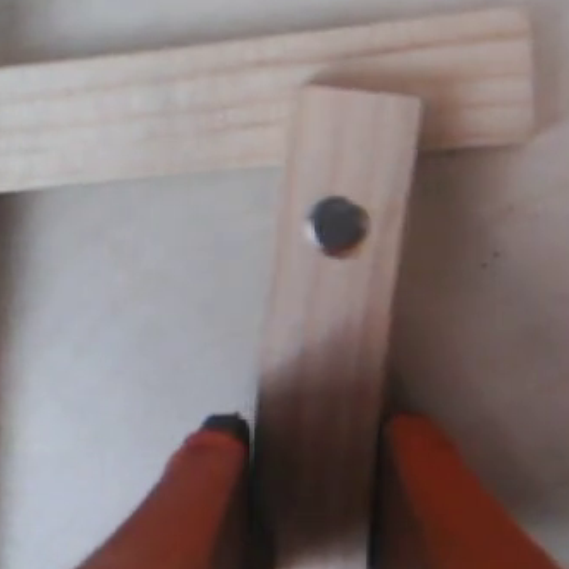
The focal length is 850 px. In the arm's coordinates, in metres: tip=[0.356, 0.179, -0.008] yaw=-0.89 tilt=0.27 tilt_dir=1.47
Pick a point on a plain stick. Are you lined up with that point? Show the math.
Plain stick: pixel (119, 117)
Where the gripper would land: (318, 477)
Offset right in the image ≈ -0.029 m
Offset up in the image ≈ 0.050 m
Image right, in the arm's axes = (cos(yaw), sin(yaw)) = (cos(-0.89), sin(-0.89)) = (0.629, -0.777)
Image up, in the arm's axes = (-sin(yaw), cos(yaw)) = (0.777, 0.629)
Move = offset right × image right + offset up × image up = -0.029 × (0.629, -0.777) + 0.050 × (0.777, 0.629) = (0.021, 0.054) m
Goal = tip + move = (0.356, 0.179) + (0.021, 0.054) = (0.377, 0.233) m
Distance to move = √(0.021² + 0.054²) = 0.058 m
Lined up (within 0.02 m)? 0.058 ≥ 0.02, so no
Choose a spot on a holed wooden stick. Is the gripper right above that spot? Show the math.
Holed wooden stick: pixel (336, 303)
Where the gripper would land: (318, 477)
Offset right in the image ≈ 0.003 m
Offset up in the image ≈ 0.028 m
Image right, in the arm's axes = (cos(yaw), sin(yaw)) = (cos(-0.89), sin(-0.89)) = (0.629, -0.777)
Image up, in the arm's axes = (-sin(yaw), cos(yaw)) = (0.777, 0.629)
Move = offset right × image right + offset up × image up = 0.003 × (0.629, -0.777) + 0.028 × (0.777, 0.629) = (0.024, 0.015) m
Goal = tip + move = (0.356, 0.179) + (0.024, 0.015) = (0.380, 0.194) m
Distance to move = √(0.024² + 0.015²) = 0.028 m
Lined up (within 0.02 m)? 0.028 ≥ 0.02, so no
